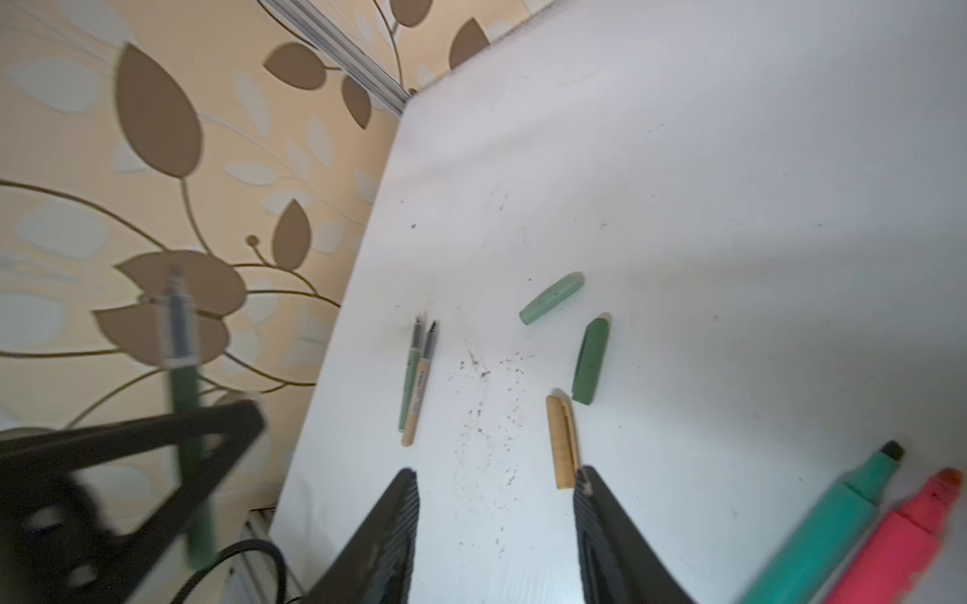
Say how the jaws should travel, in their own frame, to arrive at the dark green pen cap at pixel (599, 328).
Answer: Right: 7.8 cm, down: 4.3 cm, forward: 15.1 cm
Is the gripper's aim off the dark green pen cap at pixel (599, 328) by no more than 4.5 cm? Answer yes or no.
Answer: No
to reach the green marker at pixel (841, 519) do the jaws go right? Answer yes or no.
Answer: Yes
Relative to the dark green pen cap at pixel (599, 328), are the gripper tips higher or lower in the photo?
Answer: Lower
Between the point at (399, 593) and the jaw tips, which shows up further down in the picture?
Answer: The point at (399, 593)
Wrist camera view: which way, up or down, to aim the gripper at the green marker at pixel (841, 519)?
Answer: Down
